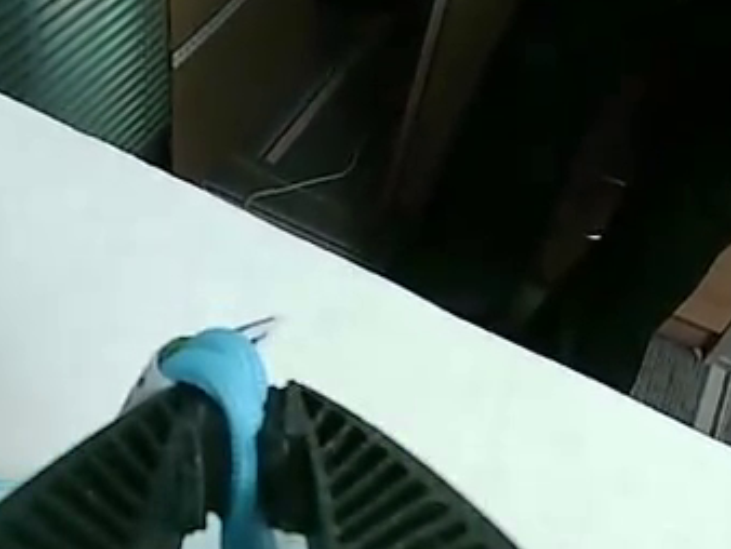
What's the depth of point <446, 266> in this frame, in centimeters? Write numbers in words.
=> one hundred forty-one centimetres
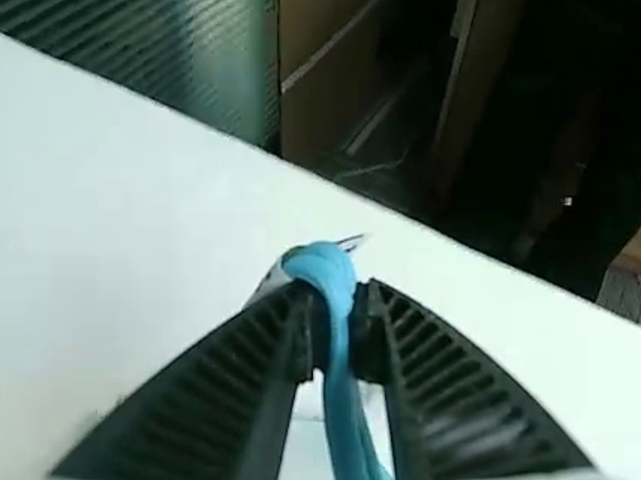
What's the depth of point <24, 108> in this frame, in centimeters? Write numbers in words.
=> fifty-six centimetres
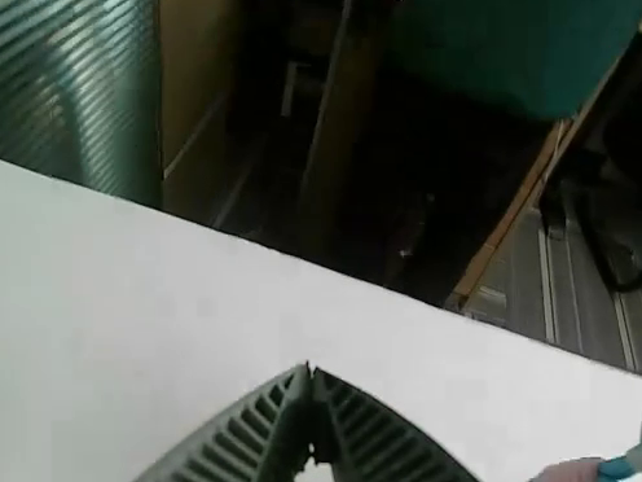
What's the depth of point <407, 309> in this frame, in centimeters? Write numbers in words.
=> fifty-six centimetres
